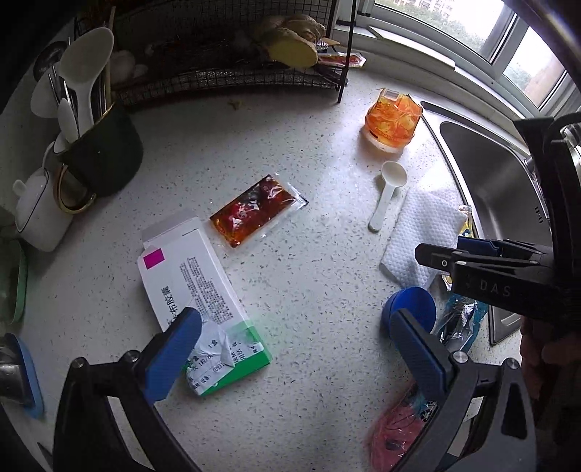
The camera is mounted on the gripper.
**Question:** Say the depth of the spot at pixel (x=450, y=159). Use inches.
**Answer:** About 9.7 inches

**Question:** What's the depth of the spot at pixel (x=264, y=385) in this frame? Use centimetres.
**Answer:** About 14.5 centimetres

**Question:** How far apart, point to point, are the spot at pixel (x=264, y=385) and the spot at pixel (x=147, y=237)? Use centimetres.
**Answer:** About 16.7 centimetres

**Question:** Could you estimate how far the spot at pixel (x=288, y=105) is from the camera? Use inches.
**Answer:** About 10.0 inches

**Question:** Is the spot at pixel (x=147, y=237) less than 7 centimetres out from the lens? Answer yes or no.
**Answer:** No

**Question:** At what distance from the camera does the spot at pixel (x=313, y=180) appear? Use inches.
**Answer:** About 8.4 inches

